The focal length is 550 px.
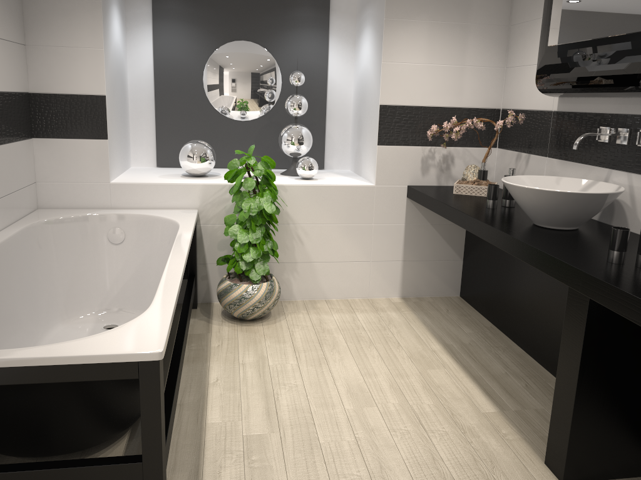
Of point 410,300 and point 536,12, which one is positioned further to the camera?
point 410,300

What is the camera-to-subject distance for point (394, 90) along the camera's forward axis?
3.79 m

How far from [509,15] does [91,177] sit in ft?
9.87

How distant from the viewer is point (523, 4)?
144 inches

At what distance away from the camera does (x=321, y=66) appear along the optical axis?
4.48 meters

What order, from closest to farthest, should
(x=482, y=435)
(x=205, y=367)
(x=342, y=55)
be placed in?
(x=482, y=435) → (x=205, y=367) → (x=342, y=55)

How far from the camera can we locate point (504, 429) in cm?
249

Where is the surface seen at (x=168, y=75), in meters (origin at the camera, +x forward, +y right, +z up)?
(4.30, -1.18, 1.14)

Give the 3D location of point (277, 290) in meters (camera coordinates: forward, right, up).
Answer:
(3.59, -0.28, -0.44)

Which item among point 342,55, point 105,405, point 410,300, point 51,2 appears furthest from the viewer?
point 342,55

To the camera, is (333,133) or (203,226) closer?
(203,226)

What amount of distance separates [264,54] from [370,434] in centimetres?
305

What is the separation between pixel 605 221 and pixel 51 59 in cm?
332

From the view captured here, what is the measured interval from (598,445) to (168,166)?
3.51m

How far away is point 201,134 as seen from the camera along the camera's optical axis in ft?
14.6

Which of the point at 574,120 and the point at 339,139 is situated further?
the point at 339,139

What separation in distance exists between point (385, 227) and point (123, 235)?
1786 mm

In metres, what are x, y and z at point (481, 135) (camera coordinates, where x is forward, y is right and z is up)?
(3.97, 1.15, 0.61)

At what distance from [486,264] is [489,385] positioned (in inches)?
42.9

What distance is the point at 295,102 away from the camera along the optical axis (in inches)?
162

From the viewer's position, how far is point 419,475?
217cm

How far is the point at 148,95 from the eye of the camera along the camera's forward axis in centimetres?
434

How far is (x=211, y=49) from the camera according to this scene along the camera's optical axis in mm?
4315
